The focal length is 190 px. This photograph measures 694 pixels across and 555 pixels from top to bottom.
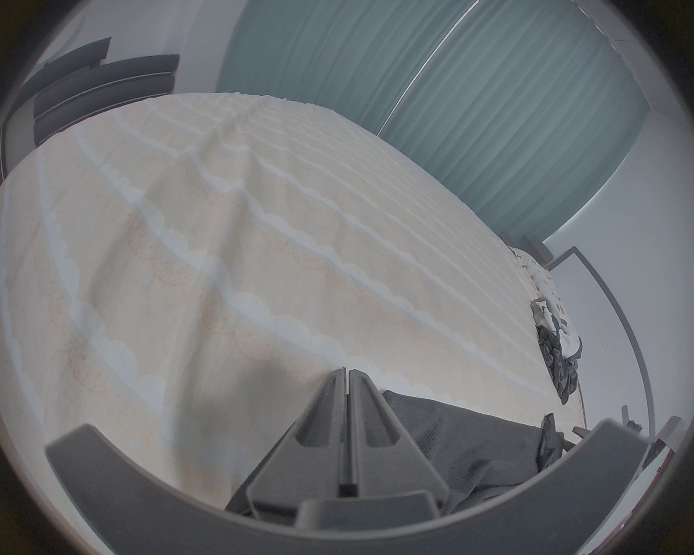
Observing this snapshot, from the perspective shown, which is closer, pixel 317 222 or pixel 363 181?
pixel 317 222

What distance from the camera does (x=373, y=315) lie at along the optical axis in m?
0.15

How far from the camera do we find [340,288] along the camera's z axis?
0.15 metres

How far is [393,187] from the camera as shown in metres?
0.39

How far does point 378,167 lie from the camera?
43.8cm

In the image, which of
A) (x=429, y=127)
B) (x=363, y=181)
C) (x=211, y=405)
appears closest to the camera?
(x=211, y=405)

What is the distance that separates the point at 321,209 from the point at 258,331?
0.489ft

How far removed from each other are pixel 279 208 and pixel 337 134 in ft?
1.60

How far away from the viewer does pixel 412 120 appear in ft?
3.45

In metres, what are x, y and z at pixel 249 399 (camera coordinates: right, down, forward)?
(-0.049, 0.062, 0.079)

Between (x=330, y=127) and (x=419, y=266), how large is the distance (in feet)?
1.97

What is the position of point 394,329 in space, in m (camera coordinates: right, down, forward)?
(0.041, 0.044, 0.154)

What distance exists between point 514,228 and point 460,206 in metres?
1.09

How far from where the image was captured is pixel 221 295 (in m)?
0.10

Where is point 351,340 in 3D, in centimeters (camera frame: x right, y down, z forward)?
(0.4, 4.5, 12.9)

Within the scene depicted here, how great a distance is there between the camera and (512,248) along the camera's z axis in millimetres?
1101

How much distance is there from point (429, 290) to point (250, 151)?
0.29 m

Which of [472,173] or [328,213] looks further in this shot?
[472,173]

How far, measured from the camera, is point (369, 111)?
42.28 inches

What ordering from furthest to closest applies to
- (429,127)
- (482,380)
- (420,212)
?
1. (429,127)
2. (420,212)
3. (482,380)

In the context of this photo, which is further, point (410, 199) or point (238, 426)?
point (410, 199)

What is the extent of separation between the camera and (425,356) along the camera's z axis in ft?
0.51

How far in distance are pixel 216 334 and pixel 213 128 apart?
30.6cm
